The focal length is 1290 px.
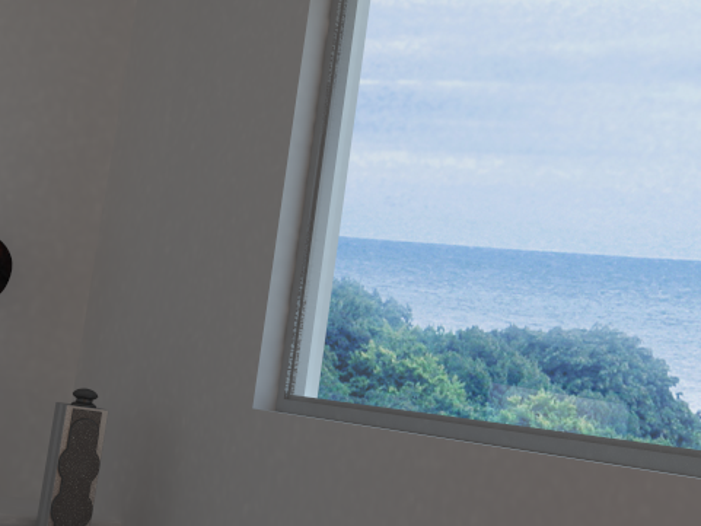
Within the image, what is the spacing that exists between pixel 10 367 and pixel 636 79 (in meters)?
3.28

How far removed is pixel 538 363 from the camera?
3929 mm

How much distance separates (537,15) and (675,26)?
0.58 metres

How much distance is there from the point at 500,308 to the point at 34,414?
269 cm

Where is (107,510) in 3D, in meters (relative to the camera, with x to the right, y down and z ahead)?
(-1.05, 1.06, 5.57)

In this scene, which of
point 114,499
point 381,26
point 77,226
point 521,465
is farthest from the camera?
point 77,226

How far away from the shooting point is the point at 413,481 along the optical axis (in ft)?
13.4

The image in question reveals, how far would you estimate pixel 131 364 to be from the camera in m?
5.63

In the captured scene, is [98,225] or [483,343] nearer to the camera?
[483,343]

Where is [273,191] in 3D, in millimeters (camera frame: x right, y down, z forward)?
(-300, -277, 4987)

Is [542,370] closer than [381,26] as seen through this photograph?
Yes

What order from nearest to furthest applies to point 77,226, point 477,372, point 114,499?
point 477,372, point 114,499, point 77,226

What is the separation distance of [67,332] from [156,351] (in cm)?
73

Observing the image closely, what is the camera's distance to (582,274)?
3852 mm

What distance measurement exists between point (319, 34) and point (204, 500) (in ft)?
6.11

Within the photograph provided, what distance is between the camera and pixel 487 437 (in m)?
4.01

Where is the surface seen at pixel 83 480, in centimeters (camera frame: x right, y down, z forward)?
(-103, 84, 501)

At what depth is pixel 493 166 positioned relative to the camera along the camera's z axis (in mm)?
4229

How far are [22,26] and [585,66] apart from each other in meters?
2.96

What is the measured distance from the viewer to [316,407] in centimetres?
470

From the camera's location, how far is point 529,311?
13.1ft

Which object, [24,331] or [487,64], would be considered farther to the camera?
[24,331]

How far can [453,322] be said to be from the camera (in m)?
4.25
